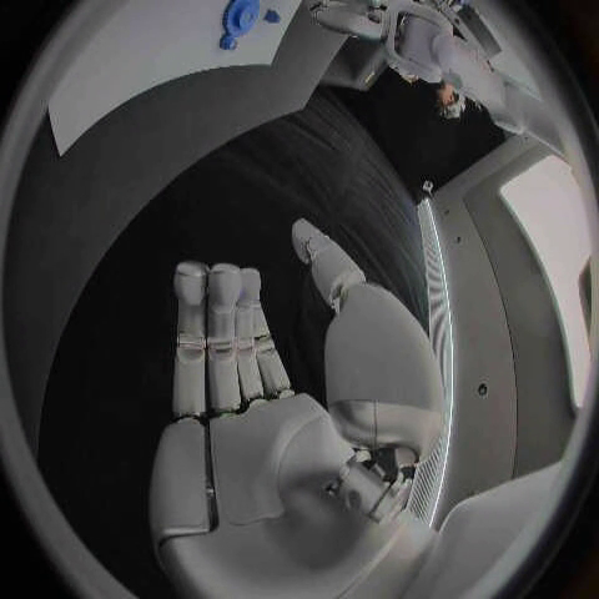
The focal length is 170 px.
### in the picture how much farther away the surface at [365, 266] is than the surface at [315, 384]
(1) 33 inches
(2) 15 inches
(2)

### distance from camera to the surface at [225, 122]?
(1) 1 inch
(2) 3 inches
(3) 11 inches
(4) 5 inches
(3)

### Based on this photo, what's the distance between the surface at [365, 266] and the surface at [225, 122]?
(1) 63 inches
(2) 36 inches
(2)

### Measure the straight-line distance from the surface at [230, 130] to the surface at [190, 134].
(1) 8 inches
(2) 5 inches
(2)

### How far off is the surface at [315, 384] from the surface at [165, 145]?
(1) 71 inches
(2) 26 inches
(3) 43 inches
(2)

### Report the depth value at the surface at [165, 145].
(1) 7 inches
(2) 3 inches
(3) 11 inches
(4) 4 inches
(1)

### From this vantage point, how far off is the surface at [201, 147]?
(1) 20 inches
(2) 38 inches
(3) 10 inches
(3)

